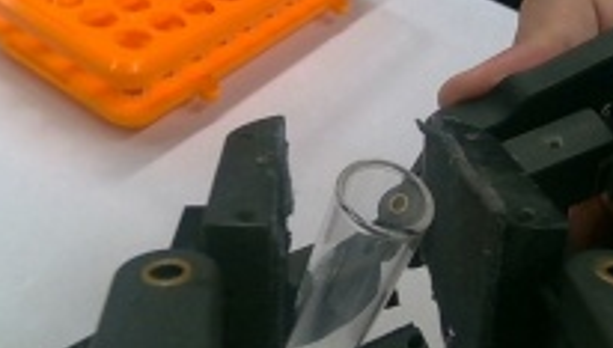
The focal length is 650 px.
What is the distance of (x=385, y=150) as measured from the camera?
0.346 m

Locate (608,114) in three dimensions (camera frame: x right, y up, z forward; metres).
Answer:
(0.063, 0.013, 0.137)

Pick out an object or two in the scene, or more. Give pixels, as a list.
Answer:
- clear glass test tube [355,266]

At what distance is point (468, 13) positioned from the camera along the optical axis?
47.9 centimetres

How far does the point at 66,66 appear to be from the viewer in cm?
30.8

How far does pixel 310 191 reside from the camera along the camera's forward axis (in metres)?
0.312

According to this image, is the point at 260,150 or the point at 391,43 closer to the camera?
the point at 260,150

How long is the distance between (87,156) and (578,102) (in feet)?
0.744

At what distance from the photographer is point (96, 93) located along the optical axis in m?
0.301

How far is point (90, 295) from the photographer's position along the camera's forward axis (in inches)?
9.71

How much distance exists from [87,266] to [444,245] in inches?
7.57

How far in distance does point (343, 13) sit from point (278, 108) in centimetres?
10.8

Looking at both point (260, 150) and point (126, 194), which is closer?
point (260, 150)

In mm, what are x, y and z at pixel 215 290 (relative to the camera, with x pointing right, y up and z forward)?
(-10, -13, 71)

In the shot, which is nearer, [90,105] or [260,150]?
[260,150]

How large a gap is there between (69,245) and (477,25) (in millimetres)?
331

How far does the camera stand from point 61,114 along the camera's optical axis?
12.41 inches

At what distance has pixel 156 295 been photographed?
0.069m
